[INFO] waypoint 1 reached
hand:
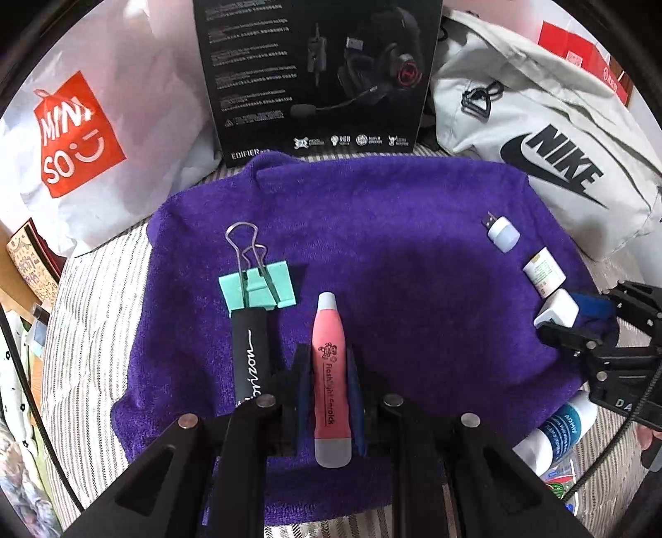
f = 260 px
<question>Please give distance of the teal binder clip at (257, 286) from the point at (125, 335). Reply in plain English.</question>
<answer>Around 118 millimeters.</answer>
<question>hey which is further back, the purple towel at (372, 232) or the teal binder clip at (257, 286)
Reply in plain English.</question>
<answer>I think the purple towel.</answer>
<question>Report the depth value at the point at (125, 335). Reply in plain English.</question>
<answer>About 145 millimeters from the camera.</answer>
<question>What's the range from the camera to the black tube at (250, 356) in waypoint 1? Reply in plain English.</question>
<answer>I'd estimate 123 millimeters.</answer>
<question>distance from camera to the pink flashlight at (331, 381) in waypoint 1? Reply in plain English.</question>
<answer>The depth is 110 millimeters.</answer>
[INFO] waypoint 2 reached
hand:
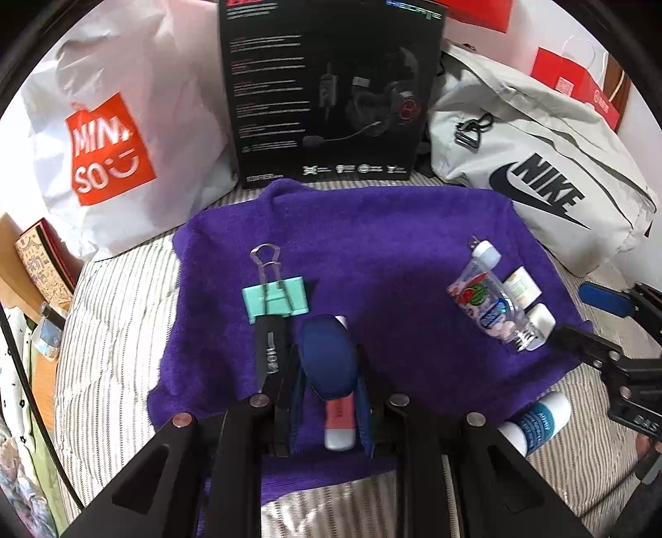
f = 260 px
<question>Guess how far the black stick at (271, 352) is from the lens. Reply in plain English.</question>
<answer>Approximately 154 millimeters.</answer>
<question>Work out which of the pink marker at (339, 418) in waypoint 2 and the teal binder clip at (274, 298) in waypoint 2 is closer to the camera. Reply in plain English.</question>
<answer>Should be the pink marker.</answer>
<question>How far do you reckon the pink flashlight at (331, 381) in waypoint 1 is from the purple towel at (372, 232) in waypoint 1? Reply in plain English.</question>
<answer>It's about 114 millimeters.</answer>
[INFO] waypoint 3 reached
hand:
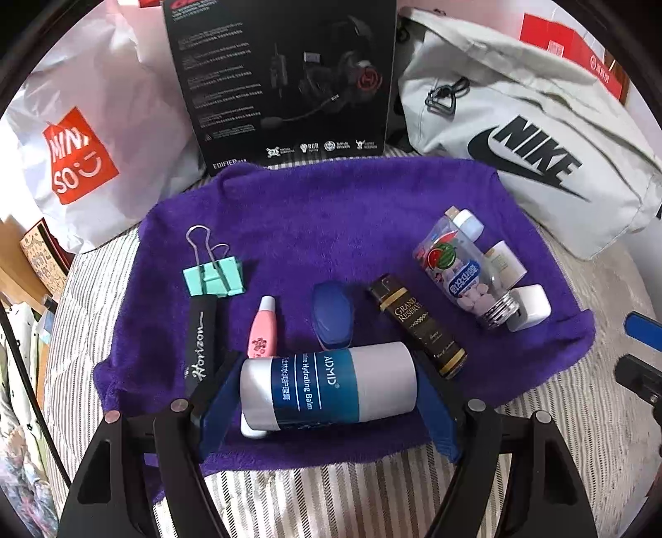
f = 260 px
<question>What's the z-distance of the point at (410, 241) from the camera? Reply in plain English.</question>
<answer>Estimated at 195 millimeters.</answer>
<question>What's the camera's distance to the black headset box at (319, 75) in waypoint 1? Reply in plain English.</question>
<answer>It's about 163 millimeters away.</answer>
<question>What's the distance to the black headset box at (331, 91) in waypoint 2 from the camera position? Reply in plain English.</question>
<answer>About 189 millimeters from the camera.</answer>
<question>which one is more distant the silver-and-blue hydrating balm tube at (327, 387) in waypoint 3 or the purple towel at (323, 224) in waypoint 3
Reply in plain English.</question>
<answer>The purple towel is deeper.</answer>
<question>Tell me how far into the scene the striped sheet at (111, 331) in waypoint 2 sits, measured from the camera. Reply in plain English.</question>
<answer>That's 172 millimeters.</answer>
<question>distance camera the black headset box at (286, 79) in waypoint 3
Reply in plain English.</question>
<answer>178 millimeters.</answer>
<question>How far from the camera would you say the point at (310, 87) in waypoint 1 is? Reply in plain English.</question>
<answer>That's 173 millimeters.</answer>
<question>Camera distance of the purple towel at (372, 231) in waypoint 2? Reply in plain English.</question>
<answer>Somewhere near 229 millimeters.</answer>
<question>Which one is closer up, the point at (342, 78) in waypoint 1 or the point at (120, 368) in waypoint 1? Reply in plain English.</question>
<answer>It's the point at (120, 368) in waypoint 1.</answer>
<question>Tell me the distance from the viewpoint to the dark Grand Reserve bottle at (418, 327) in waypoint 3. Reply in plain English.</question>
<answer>About 148 millimeters.</answer>
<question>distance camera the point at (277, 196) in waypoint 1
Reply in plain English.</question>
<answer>Its depth is about 177 millimeters.</answer>
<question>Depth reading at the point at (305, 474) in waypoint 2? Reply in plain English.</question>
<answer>The camera is 119 millimeters from the point at (305, 474) in waypoint 2.</answer>
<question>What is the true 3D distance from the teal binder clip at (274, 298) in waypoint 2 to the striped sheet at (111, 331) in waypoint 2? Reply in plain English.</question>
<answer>approx 169 millimeters</answer>
